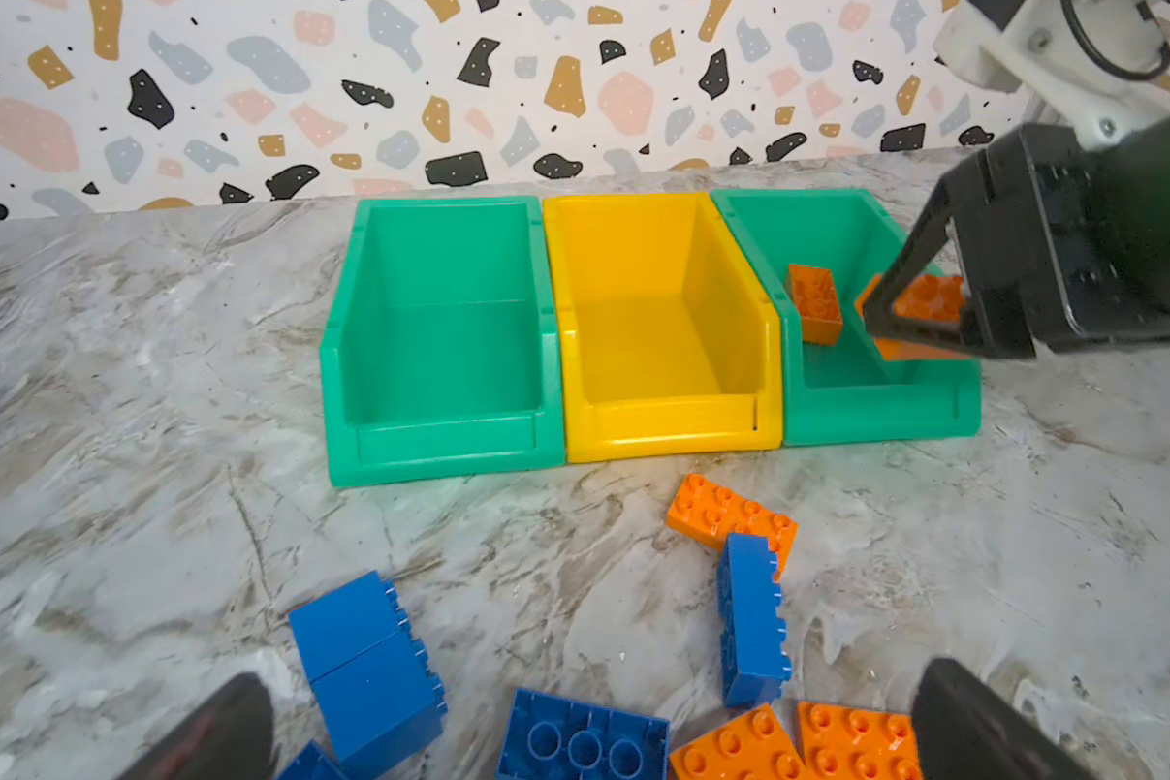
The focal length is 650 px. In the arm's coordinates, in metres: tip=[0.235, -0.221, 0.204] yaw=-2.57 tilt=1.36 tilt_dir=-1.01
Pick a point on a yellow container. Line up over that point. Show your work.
Yellow container: pixel (671, 329)
Where the gripper would land: below the picture
Gap right in the picture: about 0.072 m
Gap up in the picture: about 0.324 m
Picture right, in the arm's axes = (cos(yaw), sin(yaw)) = (cos(-2.57), sin(-2.57)) = (-0.841, -0.541)
Picture up, in the arm's axes = (-sin(yaw), cos(yaw)) = (0.541, -0.841)
Move = gap right * picture right + gap up * picture up = 0.072 * (-0.841, -0.541) + 0.324 * (0.541, -0.841) = (0.115, -0.311) m
Goal = tip + move = (0.235, -0.221) + (0.115, -0.311) = (0.350, -0.532) m
Distance to move = sqrt(0.115^2 + (-0.311)^2) = 0.332 m
Lined up already (within 0.02 m)? 0.332 >= 0.02, so no
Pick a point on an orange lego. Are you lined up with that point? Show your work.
Orange lego: pixel (858, 746)
Where the gripper would land: below the picture
Gap right in the picture: about 0.123 m
Gap up in the picture: about 0.065 m
Picture right, in the arm's axes = (cos(yaw), sin(yaw)) = (cos(-2.57), sin(-2.57)) = (-0.841, -0.541)
Picture up, in the arm's axes = (-sin(yaw), cos(yaw)) = (0.541, -0.841)
Move = gap right * picture right + gap up * picture up = 0.123 * (-0.841, -0.541) + 0.065 * (0.541, -0.841) = (-0.068, -0.121) m
Goal = tip + move = (0.235, -0.221) + (-0.068, -0.121) = (0.167, -0.342) m
Distance to move = sqrt((-0.068)^2 + (-0.121)^2) = 0.139 m
Lined up (within 0.02 m)? 0.139 >= 0.02, so no
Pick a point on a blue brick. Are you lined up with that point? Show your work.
Blue brick: pixel (754, 665)
Where the gripper would land: below the picture
Gap right in the picture: about 0.079 m
Gap up in the picture: about 0.086 m
Picture right, in the arm's axes = (cos(yaw), sin(yaw)) = (cos(-2.57), sin(-2.57)) = (-0.841, -0.541)
Picture up, in the arm's axes = (-sin(yaw), cos(yaw)) = (0.541, -0.841)
Move = gap right * picture right + gap up * picture up = 0.079 * (-0.841, -0.541) + 0.086 * (0.541, -0.841) = (-0.020, -0.115) m
Goal = tip + move = (0.235, -0.221) + (-0.020, -0.115) = (0.215, -0.336) m
Distance to move = sqrt((-0.020)^2 + (-0.115)^2) = 0.117 m
Lined up (within 0.02 m)? 0.117 >= 0.02, so no
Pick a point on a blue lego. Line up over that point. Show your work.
Blue lego: pixel (580, 754)
Where the gripper would land: below the picture
Gap right in the picture: about 0.009 m
Gap up in the picture: about 0.058 m
Picture right, in the arm's axes = (cos(yaw), sin(yaw)) = (cos(-2.57), sin(-2.57)) = (-0.841, -0.541)
Picture up, in the arm's axes = (-sin(yaw), cos(yaw)) = (0.541, -0.841)
Move = gap right * picture right + gap up * picture up = 0.009 * (-0.841, -0.541) + 0.058 * (0.541, -0.841) = (0.024, -0.054) m
Goal = tip + move = (0.235, -0.221) + (0.024, -0.054) = (0.259, -0.275) m
Distance to move = sqrt(0.024^2 + (-0.054)^2) = 0.059 m
Lined up already (within 0.02 m)? 0.059 >= 0.02, so no
